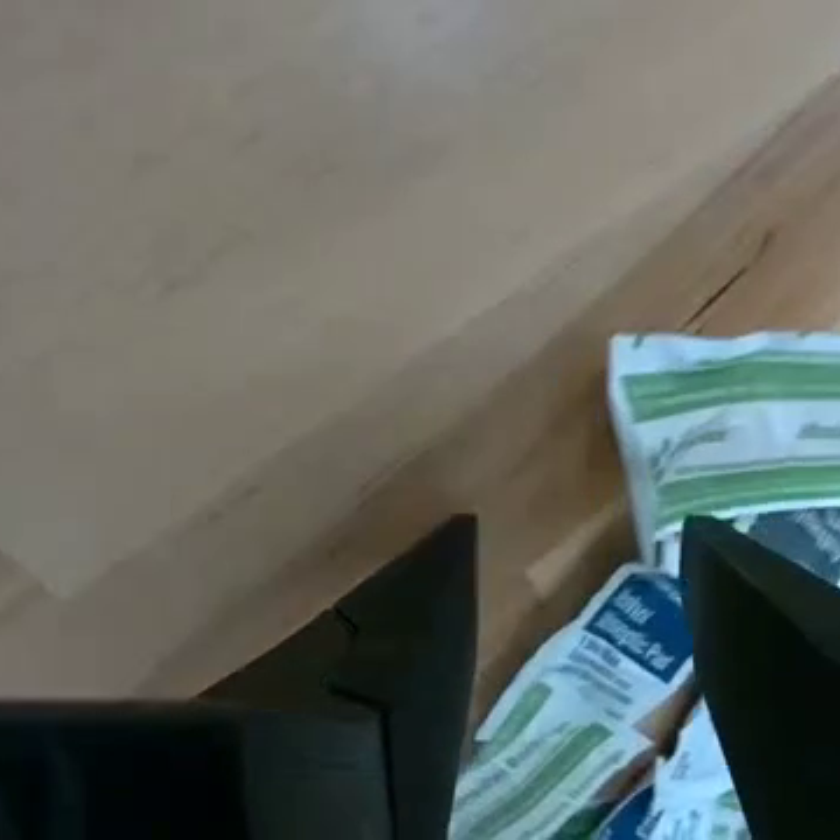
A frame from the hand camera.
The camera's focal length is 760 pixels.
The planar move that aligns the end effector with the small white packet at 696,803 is 0.034 m to the right and 0.093 m down.
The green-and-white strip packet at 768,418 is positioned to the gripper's right.
